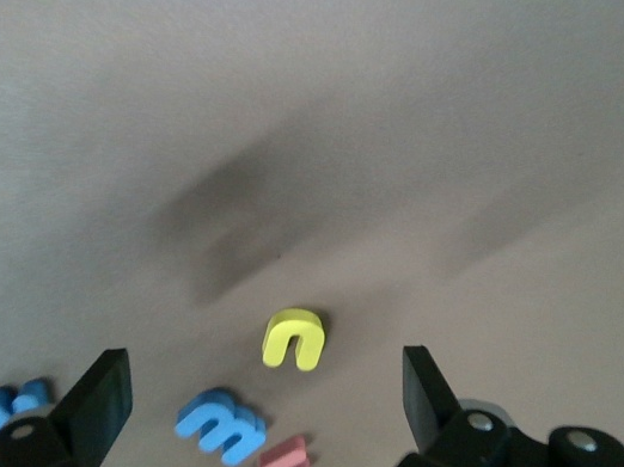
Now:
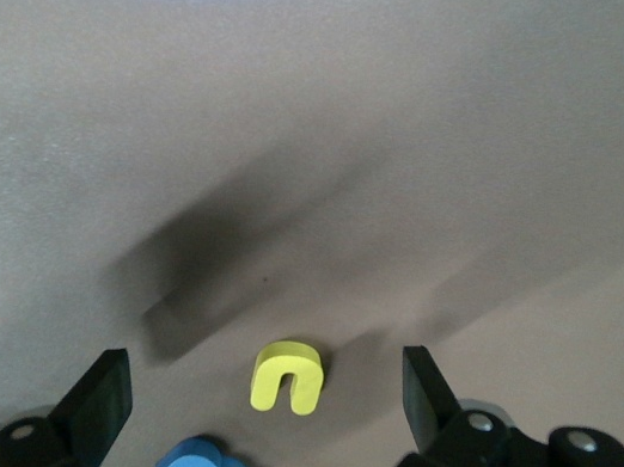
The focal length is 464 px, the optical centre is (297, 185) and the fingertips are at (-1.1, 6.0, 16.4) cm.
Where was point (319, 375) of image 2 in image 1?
[321, 337]
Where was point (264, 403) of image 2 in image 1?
[274, 360]
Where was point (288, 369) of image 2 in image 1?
[295, 332]
